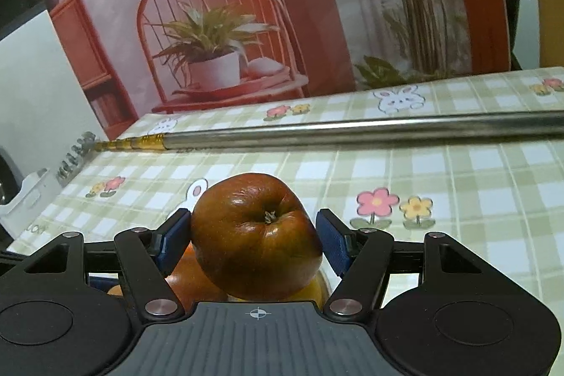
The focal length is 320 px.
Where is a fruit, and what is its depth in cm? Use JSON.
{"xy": [255, 243], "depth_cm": 11.4}
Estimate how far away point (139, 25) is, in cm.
75.4
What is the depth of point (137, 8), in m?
0.72
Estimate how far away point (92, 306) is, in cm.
5.0
